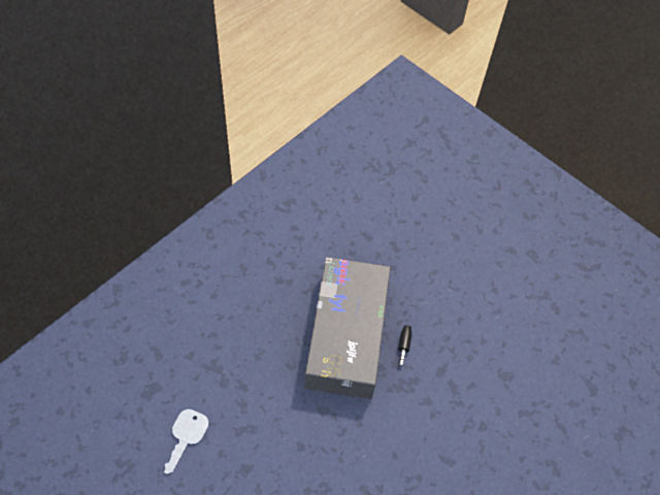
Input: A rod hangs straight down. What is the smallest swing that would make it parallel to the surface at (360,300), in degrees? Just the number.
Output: 90
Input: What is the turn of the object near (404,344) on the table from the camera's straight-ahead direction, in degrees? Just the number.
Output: 7
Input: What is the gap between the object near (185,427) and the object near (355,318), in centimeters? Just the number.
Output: 8.1
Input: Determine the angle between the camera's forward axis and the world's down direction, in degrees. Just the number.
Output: 31
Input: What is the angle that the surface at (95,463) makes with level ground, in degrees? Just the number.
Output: 0
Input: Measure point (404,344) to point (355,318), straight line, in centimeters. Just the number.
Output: 5.0
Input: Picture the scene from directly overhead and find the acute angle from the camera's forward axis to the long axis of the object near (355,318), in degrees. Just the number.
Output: 4
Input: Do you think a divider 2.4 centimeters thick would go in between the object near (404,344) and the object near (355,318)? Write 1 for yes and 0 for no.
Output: 0
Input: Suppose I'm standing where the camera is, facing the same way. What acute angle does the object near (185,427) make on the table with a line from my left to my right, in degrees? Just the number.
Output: 67
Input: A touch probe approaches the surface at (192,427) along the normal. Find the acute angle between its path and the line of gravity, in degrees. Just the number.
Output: 0
